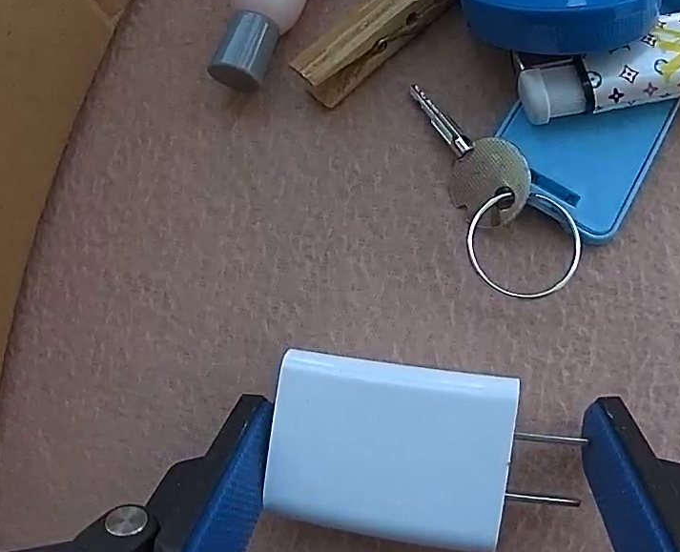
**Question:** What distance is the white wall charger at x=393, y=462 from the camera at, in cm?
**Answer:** Approximately 10.4 cm.

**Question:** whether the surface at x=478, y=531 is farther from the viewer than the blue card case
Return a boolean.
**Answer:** False

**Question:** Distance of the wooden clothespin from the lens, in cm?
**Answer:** Approximately 13.6 cm.

